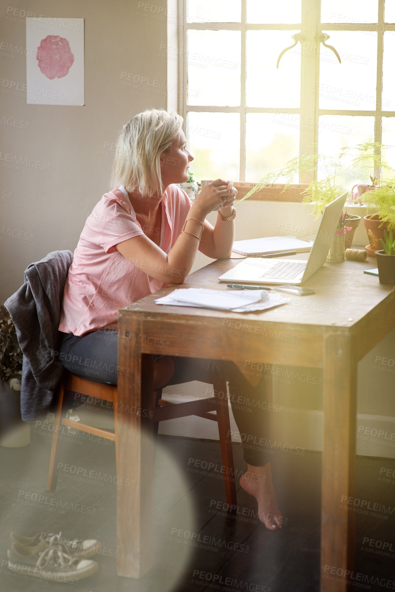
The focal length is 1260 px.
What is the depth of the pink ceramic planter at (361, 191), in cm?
471.4
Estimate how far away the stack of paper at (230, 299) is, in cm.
374.4
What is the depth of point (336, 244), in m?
4.381
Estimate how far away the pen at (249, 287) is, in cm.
393.0
